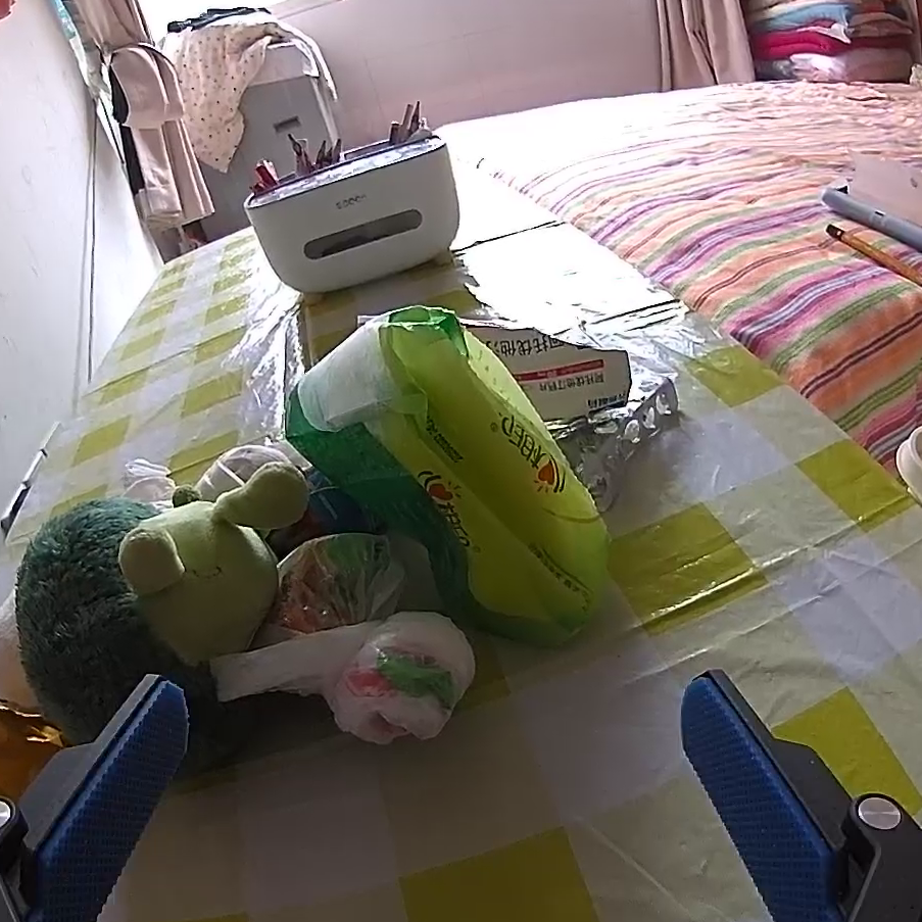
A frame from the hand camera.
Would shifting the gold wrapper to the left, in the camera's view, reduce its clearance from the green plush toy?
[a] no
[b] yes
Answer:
a
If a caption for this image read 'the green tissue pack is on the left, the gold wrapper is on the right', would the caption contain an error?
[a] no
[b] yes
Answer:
b
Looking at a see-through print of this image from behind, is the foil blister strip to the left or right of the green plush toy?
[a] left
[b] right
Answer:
a
